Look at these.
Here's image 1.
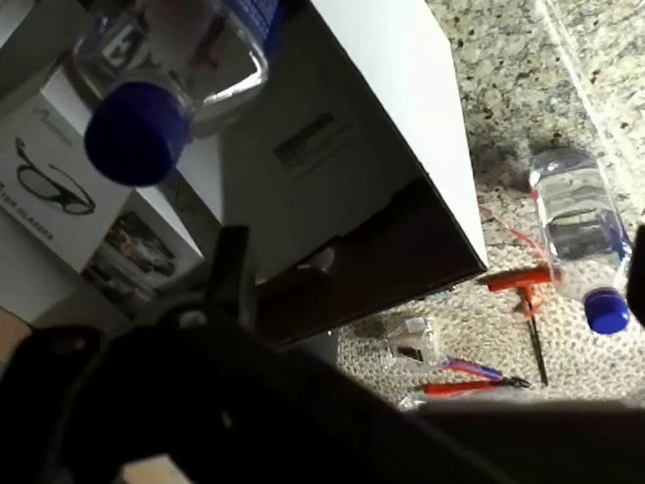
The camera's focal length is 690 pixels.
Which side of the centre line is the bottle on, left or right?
Right
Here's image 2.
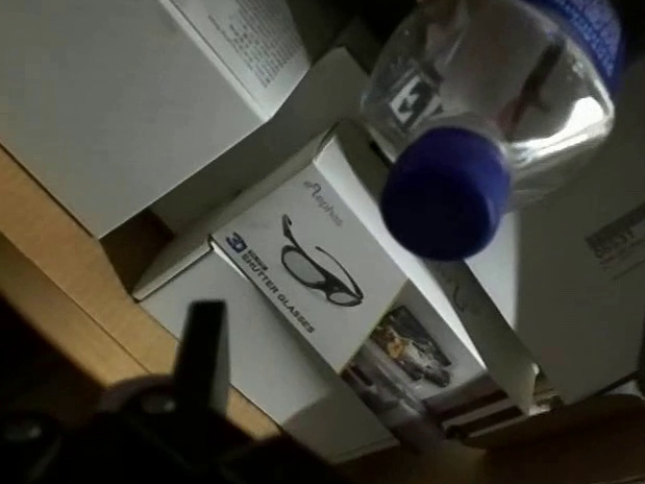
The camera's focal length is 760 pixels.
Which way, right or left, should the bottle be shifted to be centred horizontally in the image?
Left
